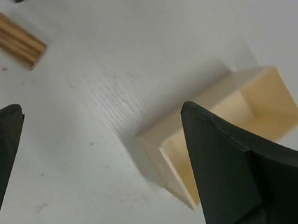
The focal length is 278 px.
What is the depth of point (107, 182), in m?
0.320
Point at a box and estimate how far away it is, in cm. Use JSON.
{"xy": [270, 107], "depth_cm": 33.8}
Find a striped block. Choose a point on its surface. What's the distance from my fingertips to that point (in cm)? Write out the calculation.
Where the fingertips would meet: at (101, 109), depth ≈ 14.9 cm
Striped block: at (15, 40), depth ≈ 28.6 cm
Forward = object depth - fingertip depth = 28.6 - 14.9 = 13.7 cm
Right of the fingertips ≈ -9.5 cm
Down from the fingertips ≈ -5.4 cm
Straight-line distance = sqrt(forward^2 + right^2 + down^2) = sqrt(13.7^2 + (-9.5)^2 + (-5.4)^2) = 17.5 cm
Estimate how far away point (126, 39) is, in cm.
34.3
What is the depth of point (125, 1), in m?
0.347
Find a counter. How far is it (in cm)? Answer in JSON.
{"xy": [118, 43], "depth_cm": 34.0}
